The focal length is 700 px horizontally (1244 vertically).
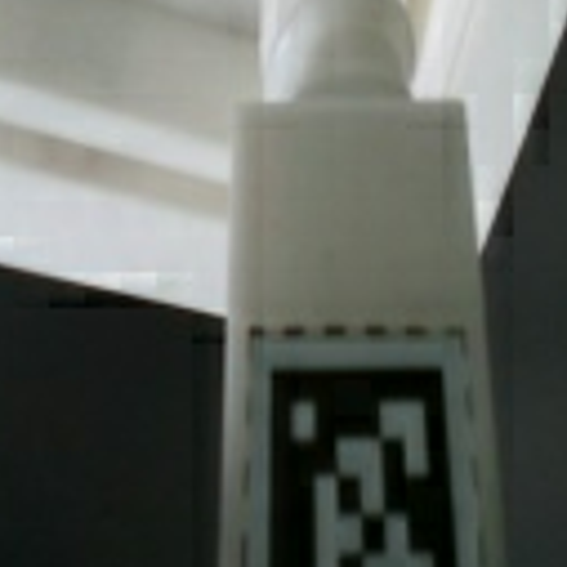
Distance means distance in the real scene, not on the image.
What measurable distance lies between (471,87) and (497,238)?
0.067m

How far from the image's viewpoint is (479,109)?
0.531 feet

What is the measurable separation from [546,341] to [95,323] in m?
0.152

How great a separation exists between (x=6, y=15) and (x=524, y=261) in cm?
15.5

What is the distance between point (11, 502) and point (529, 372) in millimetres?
198

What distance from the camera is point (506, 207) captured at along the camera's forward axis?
213mm

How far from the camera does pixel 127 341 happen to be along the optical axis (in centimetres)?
23.8

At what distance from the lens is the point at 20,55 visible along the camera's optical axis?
160mm

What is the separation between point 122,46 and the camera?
0.557ft

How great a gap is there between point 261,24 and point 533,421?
14.3 centimetres

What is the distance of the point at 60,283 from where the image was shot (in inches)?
8.92

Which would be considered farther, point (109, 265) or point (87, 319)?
point (87, 319)

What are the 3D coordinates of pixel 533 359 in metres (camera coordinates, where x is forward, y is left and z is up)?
(0.244, -0.087, -0.015)

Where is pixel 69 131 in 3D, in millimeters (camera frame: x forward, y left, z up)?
(162, 48, 19)

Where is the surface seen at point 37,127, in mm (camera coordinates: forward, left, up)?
(162, 55, 20)

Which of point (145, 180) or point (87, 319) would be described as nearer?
point (145, 180)

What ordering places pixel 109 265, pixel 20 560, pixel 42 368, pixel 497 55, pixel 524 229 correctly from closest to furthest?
pixel 497 55 → pixel 109 265 → pixel 524 229 → pixel 42 368 → pixel 20 560

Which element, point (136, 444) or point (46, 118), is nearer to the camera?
point (46, 118)

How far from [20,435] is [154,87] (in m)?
0.129

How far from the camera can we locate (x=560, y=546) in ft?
0.972

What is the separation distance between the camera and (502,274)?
225 millimetres

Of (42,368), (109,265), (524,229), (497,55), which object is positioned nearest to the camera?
(497,55)

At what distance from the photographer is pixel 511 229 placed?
8.54 inches
